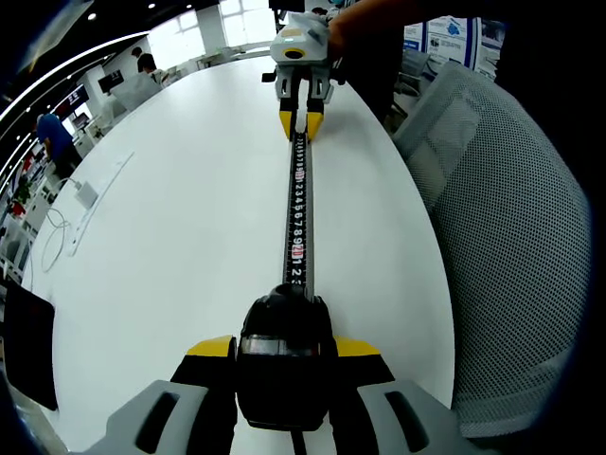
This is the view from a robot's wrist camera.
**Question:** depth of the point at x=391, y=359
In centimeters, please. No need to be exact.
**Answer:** 13 centimeters.

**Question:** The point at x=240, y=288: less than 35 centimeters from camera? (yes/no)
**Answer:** Yes.

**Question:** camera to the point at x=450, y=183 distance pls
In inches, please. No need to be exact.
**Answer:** 8 inches.

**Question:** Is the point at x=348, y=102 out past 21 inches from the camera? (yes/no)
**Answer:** No.

